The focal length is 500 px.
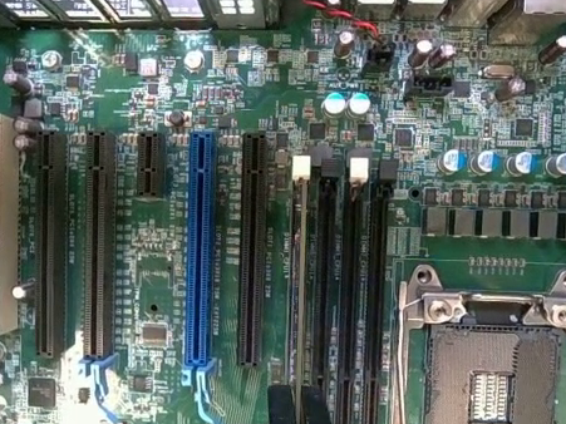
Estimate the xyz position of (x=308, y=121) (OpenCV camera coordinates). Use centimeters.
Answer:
(1.0, -3.6, 19.8)

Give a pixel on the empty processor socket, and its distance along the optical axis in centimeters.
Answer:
(491, 394), 19.3 centimeters

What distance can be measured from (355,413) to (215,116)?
0.131 meters

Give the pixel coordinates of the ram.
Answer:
[299, 319]

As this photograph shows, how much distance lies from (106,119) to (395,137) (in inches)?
4.55

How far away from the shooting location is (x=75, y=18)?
0.635ft

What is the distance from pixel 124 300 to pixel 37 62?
104 mm

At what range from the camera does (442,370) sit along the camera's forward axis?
0.193 meters

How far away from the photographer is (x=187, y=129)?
199 mm

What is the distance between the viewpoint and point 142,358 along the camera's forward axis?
0.196m

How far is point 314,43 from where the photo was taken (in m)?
0.199

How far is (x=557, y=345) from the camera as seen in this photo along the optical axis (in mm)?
192

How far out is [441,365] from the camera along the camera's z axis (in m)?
0.193

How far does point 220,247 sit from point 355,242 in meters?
0.054

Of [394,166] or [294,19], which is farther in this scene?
[294,19]

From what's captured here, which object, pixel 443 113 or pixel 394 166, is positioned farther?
pixel 443 113

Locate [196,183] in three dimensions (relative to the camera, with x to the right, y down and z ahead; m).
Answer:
(-0.033, -0.011, 0.189)

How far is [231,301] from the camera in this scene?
0.197 metres
